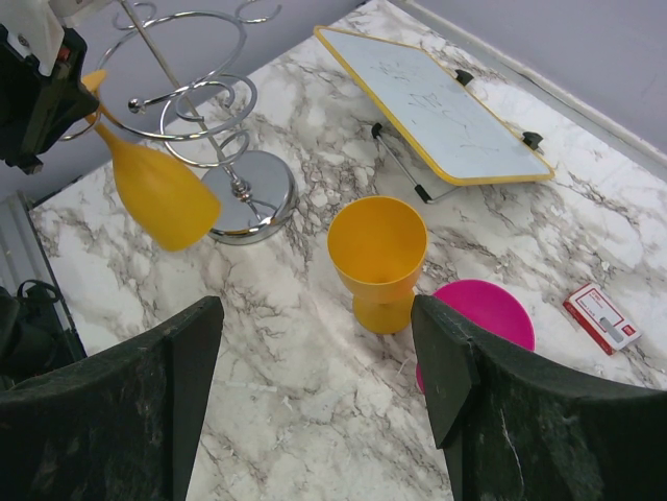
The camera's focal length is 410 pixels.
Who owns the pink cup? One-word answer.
Unknown
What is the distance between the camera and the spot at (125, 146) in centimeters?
38.6
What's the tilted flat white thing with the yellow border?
A small whiteboard
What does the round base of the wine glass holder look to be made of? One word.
Metal
